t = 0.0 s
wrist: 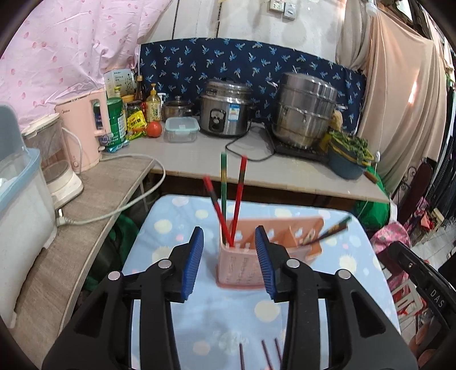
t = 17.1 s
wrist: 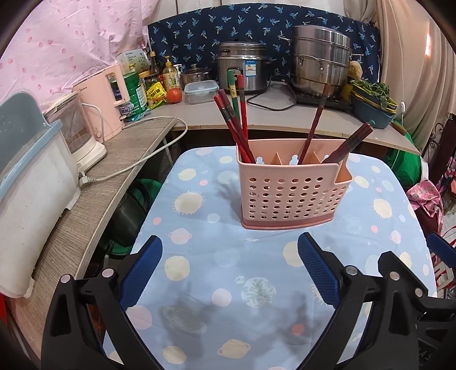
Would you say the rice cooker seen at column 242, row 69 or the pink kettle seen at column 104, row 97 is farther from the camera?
It would be the rice cooker.
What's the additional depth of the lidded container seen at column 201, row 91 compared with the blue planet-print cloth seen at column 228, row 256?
14.3 inches, approximately.
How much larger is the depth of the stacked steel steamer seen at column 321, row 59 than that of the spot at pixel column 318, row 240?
Estimated 7.9 inches.
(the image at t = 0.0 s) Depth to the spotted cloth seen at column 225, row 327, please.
Its depth is about 9.1 inches.
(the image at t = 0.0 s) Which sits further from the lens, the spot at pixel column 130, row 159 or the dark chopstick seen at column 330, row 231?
The spot at pixel column 130, row 159, it's more distant.
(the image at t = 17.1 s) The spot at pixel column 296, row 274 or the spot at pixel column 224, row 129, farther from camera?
It's the spot at pixel column 224, row 129.
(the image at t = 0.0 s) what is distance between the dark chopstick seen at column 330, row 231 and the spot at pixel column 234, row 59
roughly 37.9 inches
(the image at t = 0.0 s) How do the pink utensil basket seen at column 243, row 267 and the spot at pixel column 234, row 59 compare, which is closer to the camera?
The pink utensil basket seen at column 243, row 267 is nearer.
